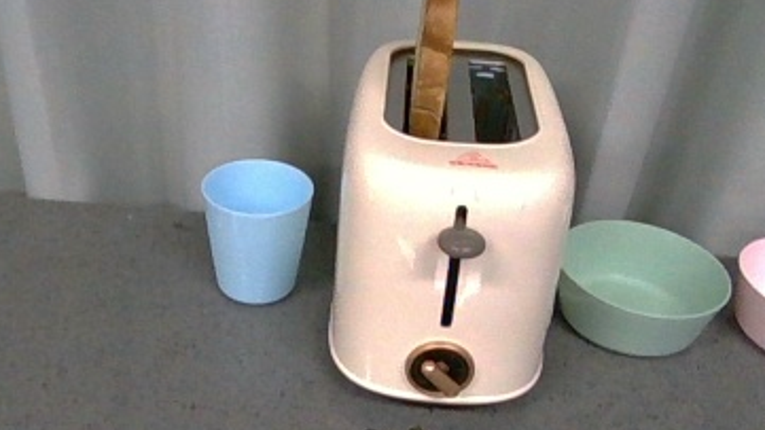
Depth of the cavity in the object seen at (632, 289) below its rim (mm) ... 40 mm
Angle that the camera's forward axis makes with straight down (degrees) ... 61°
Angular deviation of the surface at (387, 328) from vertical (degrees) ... 1°
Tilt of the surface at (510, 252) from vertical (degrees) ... 4°
